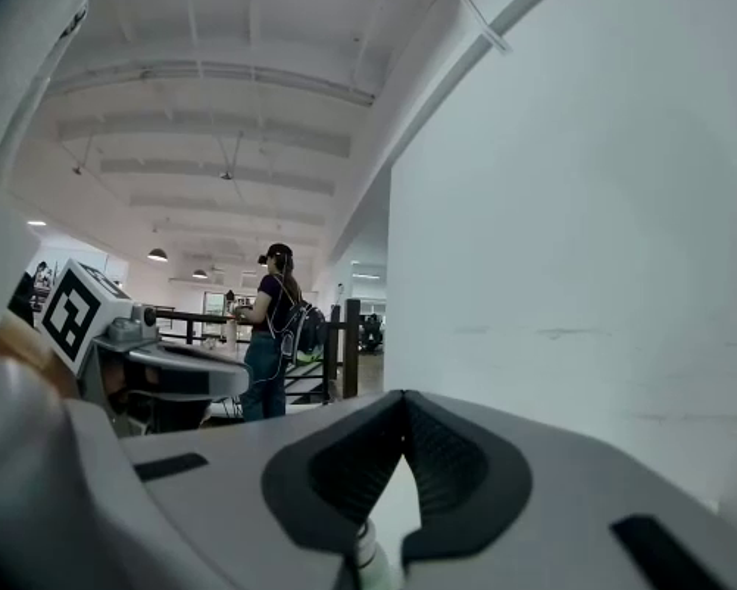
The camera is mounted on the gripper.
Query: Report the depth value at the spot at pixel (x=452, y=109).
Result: 78.3 centimeters.
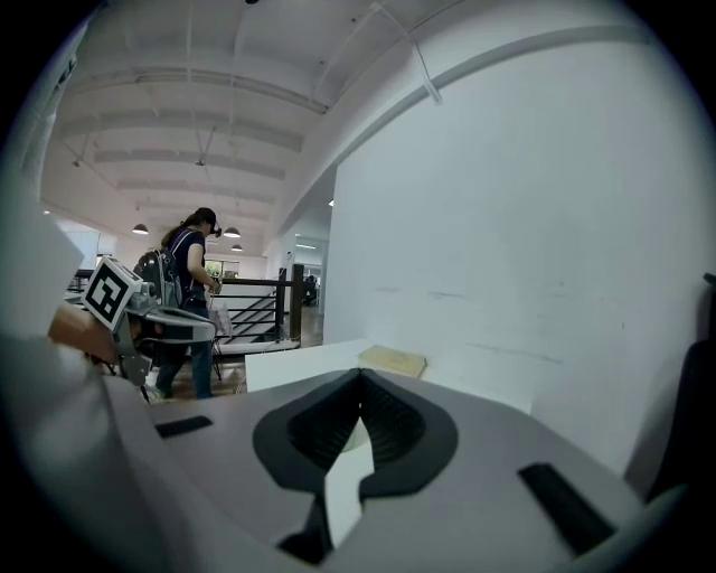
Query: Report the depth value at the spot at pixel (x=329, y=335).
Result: 135.4 centimeters.
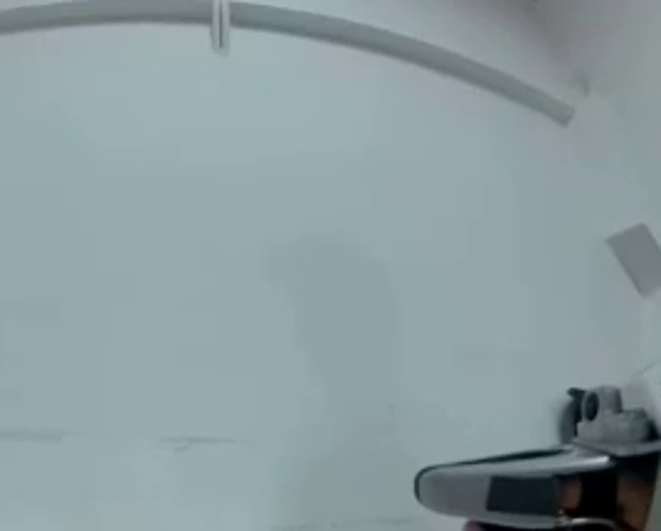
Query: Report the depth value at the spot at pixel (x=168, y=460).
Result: 51.6 centimeters.
